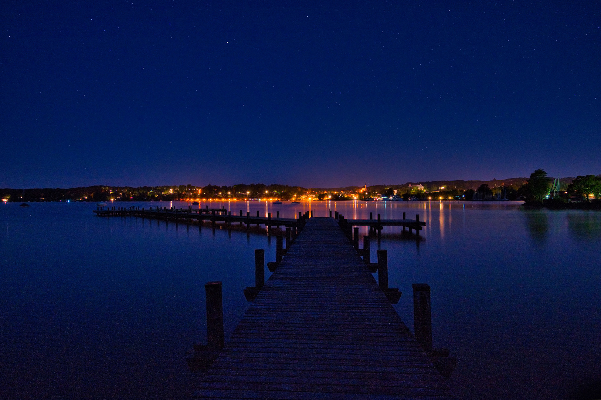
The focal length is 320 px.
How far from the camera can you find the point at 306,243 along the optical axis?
13969mm

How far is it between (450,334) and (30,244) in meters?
33.6

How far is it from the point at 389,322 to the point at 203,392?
3256 millimetres

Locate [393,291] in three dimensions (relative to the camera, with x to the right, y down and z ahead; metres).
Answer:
(2.28, 2.23, 7.88)

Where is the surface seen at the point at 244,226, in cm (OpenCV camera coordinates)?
(-717, 331, 4091)

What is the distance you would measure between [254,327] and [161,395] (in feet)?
11.1

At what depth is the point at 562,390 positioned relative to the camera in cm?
676

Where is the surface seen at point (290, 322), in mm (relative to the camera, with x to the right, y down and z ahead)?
(-168, 2096, 5504)

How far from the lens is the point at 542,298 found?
1238 cm

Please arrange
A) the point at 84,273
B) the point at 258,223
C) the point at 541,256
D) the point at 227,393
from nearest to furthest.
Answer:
the point at 227,393 < the point at 84,273 < the point at 541,256 < the point at 258,223

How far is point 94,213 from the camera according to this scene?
77938 mm

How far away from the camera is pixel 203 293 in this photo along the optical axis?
1348 centimetres

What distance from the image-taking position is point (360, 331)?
520 cm

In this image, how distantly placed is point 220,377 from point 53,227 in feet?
168

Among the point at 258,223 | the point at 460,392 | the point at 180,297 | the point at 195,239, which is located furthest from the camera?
the point at 258,223

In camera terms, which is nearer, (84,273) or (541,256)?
(84,273)

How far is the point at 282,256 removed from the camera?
12.3 m

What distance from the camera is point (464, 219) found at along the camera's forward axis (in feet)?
164

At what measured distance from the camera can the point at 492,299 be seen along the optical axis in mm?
12328

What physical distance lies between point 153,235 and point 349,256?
28.1 m

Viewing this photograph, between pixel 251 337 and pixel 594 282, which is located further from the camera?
pixel 594 282

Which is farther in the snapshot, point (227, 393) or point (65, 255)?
point (65, 255)

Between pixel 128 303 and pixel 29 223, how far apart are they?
53150 millimetres
